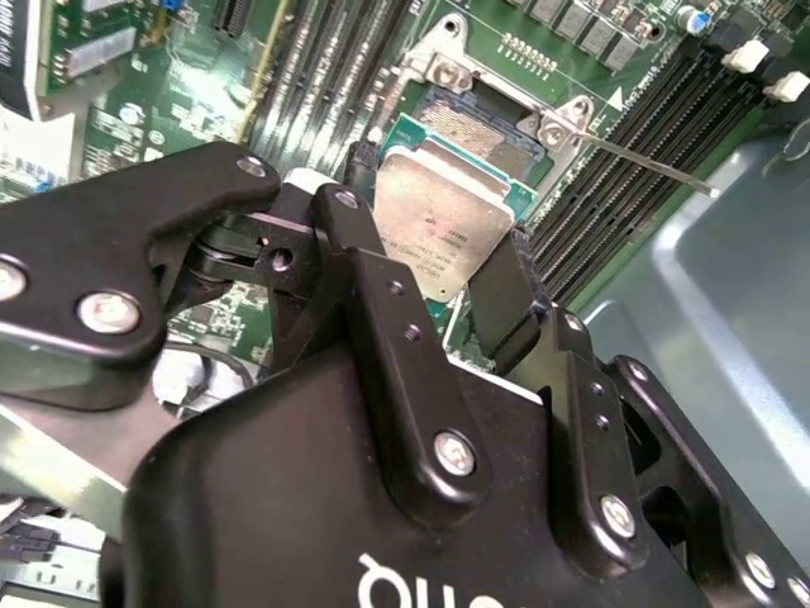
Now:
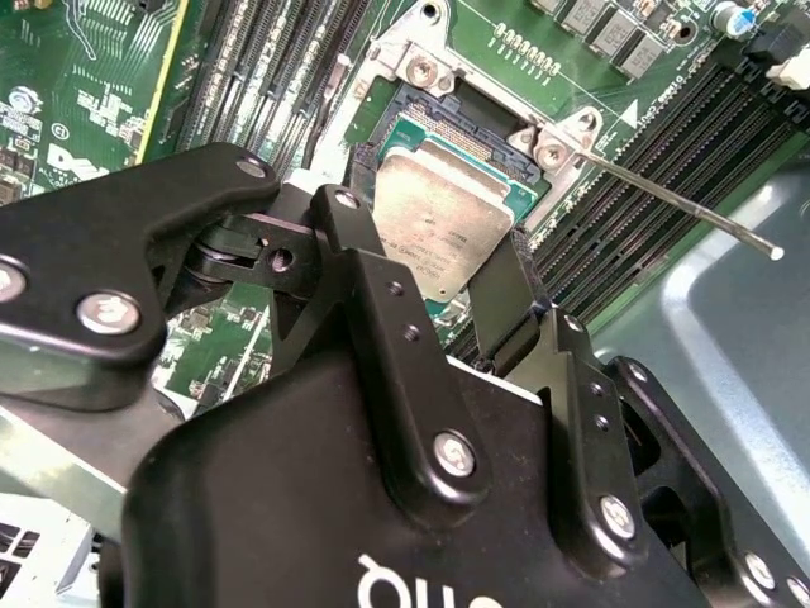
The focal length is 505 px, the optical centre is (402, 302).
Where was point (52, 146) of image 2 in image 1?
[149, 149]
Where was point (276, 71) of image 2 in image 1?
[331, 80]
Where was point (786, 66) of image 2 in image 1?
[735, 54]
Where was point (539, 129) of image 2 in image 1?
[542, 116]
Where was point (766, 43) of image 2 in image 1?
[716, 37]
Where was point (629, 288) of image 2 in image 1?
[625, 246]
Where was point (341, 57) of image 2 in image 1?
[381, 67]
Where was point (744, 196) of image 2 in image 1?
[717, 163]
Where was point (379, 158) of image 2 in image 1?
moved
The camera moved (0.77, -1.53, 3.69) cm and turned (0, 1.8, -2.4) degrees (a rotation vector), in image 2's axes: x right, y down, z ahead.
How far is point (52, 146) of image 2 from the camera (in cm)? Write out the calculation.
In image 1: (149, 149)
Lens distortion: small
Without the rotation = (149, 149) rotated by (0, -1.8, 2.4) degrees = (136, 136)
Parallax in x = 136 - 52 = 84 px
Pixels from centre = 136 - 402 = -266 px
Depth = (focal length * move right - pixels from centre * move ahead) / parallax = (505 * 0.77 - (-266) * 3.69) / 84 = (388.85 - (-981.54)) / 84 = 1370.39 / 84 = 16.3 cm
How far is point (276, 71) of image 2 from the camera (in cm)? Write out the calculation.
In image 1: (331, 80)
Lens distortion: small
Without the rotation = (331, 80) rotated by (0, -1.8, 2.4) degrees = (324, 76)
Parallax in x = 324 - 276 = 48 px
Pixels from centre = 324 - 402 = -78 px
Depth = (focal length * move right - pixels from centre * move ahead) / parallax = (505 * 0.77 - (-78) * 3.69) / 48 = (388.85 - (-287.82)) / 48 = 676.67 / 48 = 14.1 cm
